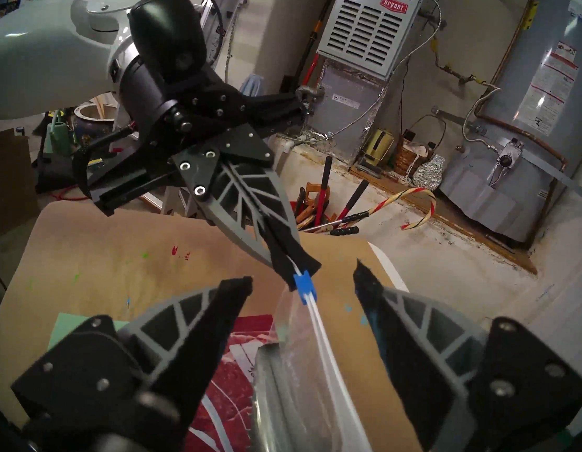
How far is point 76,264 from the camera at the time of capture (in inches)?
9.05

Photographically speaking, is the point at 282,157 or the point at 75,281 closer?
the point at 75,281

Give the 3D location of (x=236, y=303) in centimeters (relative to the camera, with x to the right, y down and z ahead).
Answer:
(-2.3, 3.2, 10.6)

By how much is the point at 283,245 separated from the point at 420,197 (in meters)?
1.305

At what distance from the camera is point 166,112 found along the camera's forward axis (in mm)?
146

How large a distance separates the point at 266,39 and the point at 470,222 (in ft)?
4.548

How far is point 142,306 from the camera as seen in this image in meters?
0.229

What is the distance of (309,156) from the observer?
1.321 meters

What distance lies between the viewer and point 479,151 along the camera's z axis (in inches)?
45.78

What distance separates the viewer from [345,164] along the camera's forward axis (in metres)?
1.307

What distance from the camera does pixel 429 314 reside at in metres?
0.078

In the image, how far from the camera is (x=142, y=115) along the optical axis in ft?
0.510

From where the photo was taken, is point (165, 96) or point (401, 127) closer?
point (165, 96)

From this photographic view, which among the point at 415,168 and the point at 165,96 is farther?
the point at 415,168

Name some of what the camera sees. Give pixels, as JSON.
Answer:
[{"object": "clear flimsy plastic ziplock bag", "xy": [298, 377]}]

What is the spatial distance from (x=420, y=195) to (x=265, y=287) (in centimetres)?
122.5

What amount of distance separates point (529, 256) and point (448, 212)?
57.4cm

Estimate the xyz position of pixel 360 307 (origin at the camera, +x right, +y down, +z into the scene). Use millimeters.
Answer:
(88, 104, 321)
